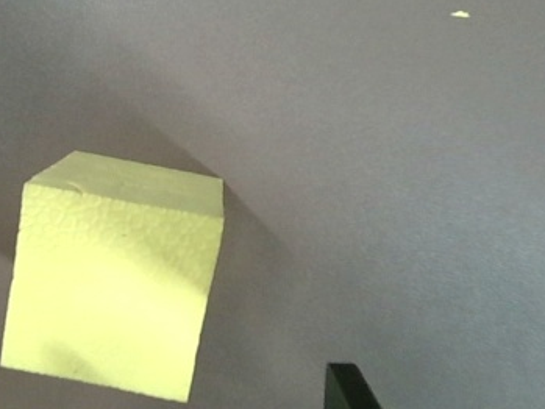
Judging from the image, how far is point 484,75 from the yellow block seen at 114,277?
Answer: 6.1 in
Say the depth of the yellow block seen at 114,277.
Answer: 7.0 in
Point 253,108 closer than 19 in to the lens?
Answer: yes
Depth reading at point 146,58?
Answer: 8.8 in
